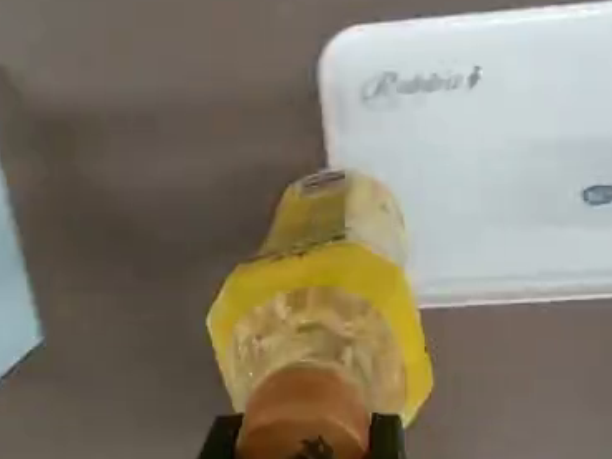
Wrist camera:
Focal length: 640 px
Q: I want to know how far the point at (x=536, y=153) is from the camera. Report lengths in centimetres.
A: The camera is 46.7 centimeters from the point at (x=536, y=153).
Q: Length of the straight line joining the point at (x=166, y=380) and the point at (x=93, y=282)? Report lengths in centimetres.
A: Straight line: 10.6 centimeters.
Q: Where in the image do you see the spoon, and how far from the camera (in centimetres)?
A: I can't spot any spoon.
